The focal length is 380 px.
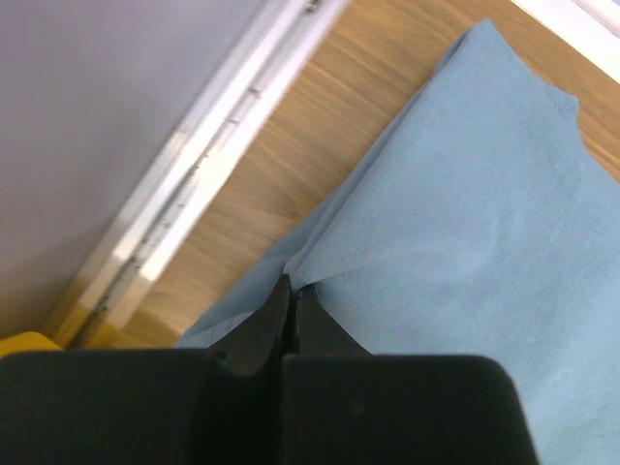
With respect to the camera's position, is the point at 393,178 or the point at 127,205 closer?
the point at 393,178

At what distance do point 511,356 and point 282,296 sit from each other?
5.59 inches

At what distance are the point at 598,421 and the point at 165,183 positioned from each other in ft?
0.884

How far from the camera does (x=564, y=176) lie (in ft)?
0.624

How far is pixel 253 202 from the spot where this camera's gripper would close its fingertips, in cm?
6.7

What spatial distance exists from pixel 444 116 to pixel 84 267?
8.46 inches

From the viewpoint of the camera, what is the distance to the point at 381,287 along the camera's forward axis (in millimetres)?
178

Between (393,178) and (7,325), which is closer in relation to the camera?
(393,178)

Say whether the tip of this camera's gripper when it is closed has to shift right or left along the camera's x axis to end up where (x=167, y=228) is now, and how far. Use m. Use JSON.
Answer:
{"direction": "left", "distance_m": 0.071}

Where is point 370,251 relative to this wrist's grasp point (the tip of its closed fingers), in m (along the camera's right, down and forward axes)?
(0.032, -0.012, 0.022)

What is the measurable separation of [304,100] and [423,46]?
0.068 m

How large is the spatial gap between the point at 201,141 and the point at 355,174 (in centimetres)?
8.6

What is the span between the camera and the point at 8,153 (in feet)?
0.462

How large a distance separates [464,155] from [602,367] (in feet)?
0.452

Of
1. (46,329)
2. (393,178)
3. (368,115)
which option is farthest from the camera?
(46,329)

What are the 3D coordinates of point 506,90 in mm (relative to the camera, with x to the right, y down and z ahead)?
(95, -72, 184)

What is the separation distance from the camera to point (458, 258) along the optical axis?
185 mm

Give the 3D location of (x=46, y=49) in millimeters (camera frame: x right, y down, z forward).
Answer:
(-91, -64, 128)

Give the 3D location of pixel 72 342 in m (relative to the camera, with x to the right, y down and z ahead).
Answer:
(-0.138, 0.060, 0.215)

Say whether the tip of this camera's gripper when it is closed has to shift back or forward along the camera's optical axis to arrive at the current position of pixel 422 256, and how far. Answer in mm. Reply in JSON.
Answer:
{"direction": "forward", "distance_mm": 30}

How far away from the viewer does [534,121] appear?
0.187 metres

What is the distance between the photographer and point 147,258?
0.670ft

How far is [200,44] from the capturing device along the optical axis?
19.9 centimetres

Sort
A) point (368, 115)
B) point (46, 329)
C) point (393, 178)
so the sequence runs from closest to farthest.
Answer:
point (393, 178), point (368, 115), point (46, 329)

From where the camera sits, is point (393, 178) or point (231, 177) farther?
point (231, 177)

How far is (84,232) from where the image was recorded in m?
0.209

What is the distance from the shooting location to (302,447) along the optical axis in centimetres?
2.9
